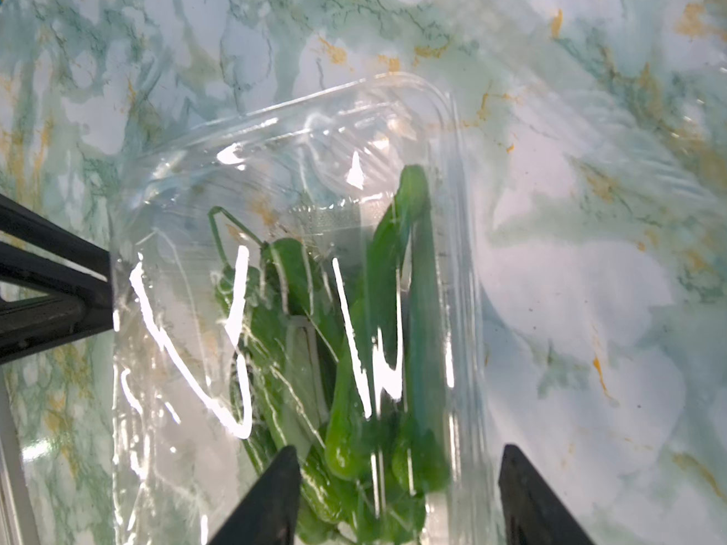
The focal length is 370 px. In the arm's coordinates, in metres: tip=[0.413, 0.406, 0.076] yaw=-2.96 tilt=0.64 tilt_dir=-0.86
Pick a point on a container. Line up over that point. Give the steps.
Container: pixel (296, 330)
Spot straight below the gripper: (439, 402)
Gap right in the image ≈ -0.047 m
Gap up in the image ≈ 0.028 m
Image right, in the arm's axes = (cos(yaw), sin(yaw)) = (cos(-2.96), sin(-2.96)) = (-0.984, -0.181)
Image up, in the arm's axes = (-sin(yaw), cos(yaw)) = (0.181, -0.984)
Move = gap right × image right + gap up × image up = -0.047 × (-0.984, -0.181) + 0.028 × (0.181, -0.984) = (0.051, -0.019) m
Goal = tip + move = (0.413, 0.406) + (0.051, -0.019) = (0.464, 0.387) m
Distance to move = √(0.051² + (-0.019)²) = 0.054 m
Lined up before the move (within 0.02 m)? 0.054 ≥ 0.02, so no
